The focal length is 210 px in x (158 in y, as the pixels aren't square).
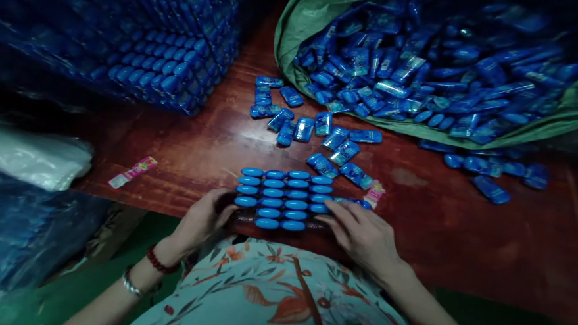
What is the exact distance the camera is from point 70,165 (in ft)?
1.175

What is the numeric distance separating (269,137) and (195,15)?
320 mm

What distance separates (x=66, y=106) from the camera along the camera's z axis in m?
0.367

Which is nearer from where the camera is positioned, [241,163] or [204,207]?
[204,207]

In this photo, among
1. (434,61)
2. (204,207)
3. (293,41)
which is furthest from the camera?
(434,61)

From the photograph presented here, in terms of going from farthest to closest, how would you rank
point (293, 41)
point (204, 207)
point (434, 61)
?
point (434, 61), point (293, 41), point (204, 207)

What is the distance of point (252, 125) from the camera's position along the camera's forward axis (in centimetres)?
45.4

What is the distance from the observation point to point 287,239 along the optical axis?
0.404 metres

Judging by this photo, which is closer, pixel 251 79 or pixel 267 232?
pixel 267 232

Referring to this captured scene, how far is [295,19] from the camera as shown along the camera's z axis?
12.42 inches

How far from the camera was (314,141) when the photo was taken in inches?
17.81

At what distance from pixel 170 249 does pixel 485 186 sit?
58.7cm

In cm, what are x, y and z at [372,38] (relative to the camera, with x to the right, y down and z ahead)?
(16.9, -33.2, 37.8)

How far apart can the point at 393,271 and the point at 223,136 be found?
39.4 cm

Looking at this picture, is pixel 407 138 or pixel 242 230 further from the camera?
pixel 407 138

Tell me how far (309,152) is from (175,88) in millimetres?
302

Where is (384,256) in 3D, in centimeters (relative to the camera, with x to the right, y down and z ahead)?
(12.0, 15.4, 30.7)

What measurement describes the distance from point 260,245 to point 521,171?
0.552 metres

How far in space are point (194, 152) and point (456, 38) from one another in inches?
24.09

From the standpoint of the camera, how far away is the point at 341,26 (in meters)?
0.370

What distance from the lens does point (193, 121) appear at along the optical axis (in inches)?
17.06

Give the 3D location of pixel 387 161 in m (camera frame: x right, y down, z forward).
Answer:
(0.207, -0.005, 0.459)

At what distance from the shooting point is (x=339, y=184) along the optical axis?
17.23 inches
